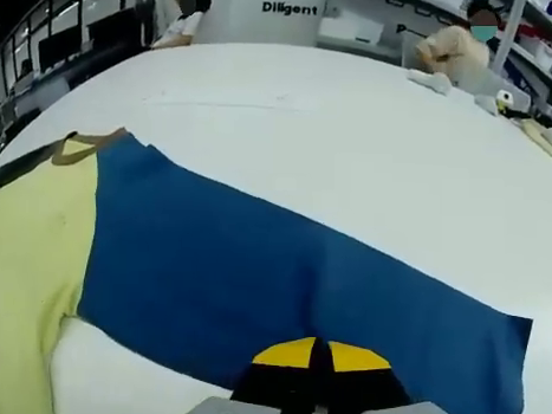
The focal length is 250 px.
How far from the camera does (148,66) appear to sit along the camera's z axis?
1.810ft

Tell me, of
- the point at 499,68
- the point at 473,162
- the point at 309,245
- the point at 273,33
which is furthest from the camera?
the point at 273,33

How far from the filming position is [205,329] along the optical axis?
0.11 metres

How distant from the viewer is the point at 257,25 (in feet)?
6.41

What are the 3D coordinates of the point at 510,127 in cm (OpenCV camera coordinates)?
(70.5, -27.6, 49.1)

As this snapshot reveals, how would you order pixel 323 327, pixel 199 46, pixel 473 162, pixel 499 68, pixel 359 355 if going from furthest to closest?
pixel 499 68 > pixel 199 46 > pixel 473 162 > pixel 323 327 > pixel 359 355

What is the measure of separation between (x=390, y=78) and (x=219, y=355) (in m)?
0.67

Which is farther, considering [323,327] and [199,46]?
[199,46]

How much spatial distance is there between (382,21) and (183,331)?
8.575 feet

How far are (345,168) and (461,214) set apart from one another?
0.12 m

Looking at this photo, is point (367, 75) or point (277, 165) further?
point (367, 75)

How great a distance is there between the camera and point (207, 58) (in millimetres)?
559

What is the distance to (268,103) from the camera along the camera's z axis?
1.058ft

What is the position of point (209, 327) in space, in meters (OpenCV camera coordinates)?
(-0.036, 0.060, 0.116)

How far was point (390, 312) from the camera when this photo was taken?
11.8 centimetres

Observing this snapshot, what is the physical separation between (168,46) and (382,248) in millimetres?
1940

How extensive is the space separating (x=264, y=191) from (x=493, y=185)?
0.941 ft

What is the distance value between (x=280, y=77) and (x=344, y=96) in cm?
13.0

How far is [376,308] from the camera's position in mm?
120

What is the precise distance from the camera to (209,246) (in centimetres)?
15.2

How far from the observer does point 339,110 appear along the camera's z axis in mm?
322

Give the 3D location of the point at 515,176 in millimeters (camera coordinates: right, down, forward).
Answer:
(376, -60, 260)
